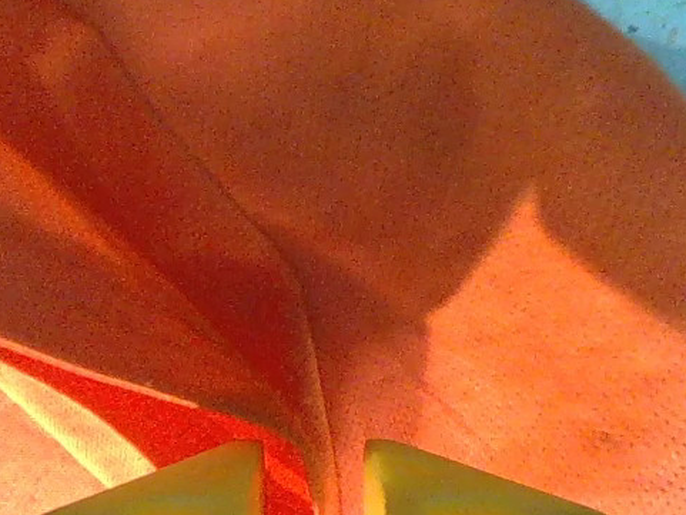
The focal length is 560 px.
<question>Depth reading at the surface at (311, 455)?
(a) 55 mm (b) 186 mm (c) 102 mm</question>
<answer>c</answer>
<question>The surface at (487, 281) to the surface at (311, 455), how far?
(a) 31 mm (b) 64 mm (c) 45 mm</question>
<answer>c</answer>
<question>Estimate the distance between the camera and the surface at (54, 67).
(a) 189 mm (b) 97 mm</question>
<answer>b</answer>
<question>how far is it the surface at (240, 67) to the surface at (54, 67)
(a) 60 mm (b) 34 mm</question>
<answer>b</answer>
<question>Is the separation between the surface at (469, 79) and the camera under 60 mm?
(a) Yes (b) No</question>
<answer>b</answer>
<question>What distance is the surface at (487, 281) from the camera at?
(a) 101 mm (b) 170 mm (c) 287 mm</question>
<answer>a</answer>
